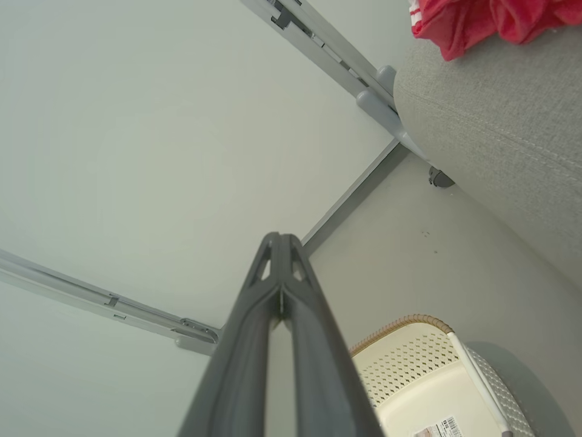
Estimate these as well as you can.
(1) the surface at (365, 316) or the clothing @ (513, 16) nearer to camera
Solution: the clothing @ (513, 16)
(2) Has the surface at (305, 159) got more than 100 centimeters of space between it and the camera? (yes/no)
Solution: No.
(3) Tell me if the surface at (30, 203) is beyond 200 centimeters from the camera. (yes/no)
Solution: No.
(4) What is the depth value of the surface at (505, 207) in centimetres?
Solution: About 29.5 centimeters.
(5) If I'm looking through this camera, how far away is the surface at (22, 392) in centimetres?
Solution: Close to 62.6 centimeters.
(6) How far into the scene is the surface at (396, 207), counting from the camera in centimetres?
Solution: Looks like 78.8 centimeters.
